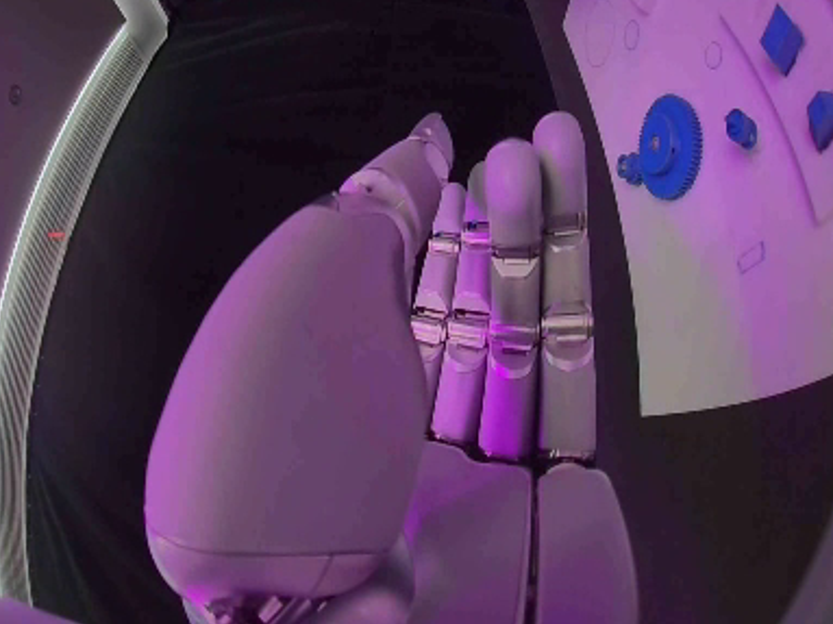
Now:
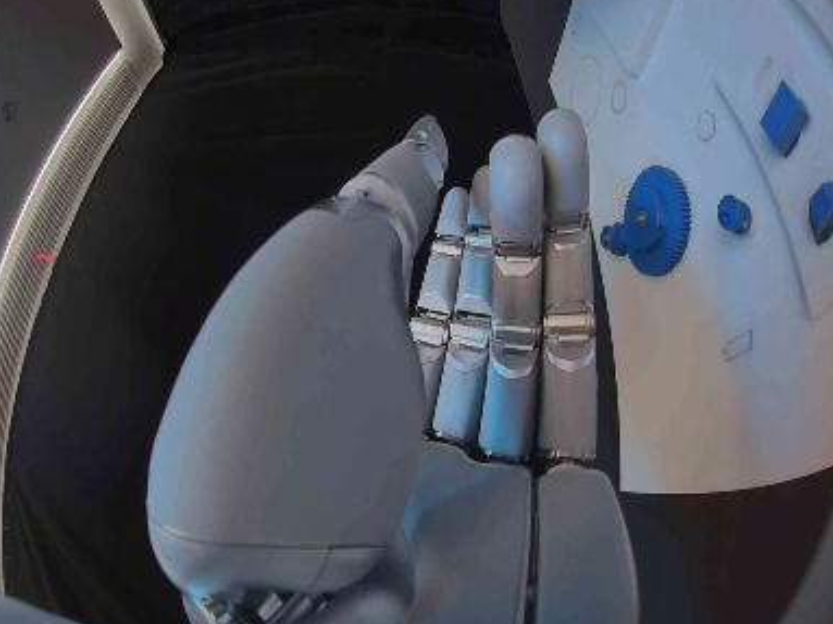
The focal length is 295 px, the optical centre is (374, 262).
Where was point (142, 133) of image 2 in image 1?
[150, 104]
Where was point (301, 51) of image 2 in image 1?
[308, 11]
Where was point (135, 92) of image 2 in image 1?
[142, 64]
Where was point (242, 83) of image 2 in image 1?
[250, 46]
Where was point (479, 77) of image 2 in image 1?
[490, 31]
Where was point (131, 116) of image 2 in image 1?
[138, 88]
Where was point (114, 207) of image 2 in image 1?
[125, 179]
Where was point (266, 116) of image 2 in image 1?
[276, 76]
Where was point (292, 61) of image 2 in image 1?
[300, 22]
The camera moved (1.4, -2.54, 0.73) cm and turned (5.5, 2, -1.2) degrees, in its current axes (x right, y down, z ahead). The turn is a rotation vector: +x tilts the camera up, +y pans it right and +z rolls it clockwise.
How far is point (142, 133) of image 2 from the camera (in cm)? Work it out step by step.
Match in image 1: (150, 104)
Lens distortion: too large to triangulate
Depth by eye ~ 100.2 cm
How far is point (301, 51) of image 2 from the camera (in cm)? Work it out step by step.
Match in image 1: (308, 11)
Lens distortion: too large to triangulate
Depth by eye ~ 103.0 cm
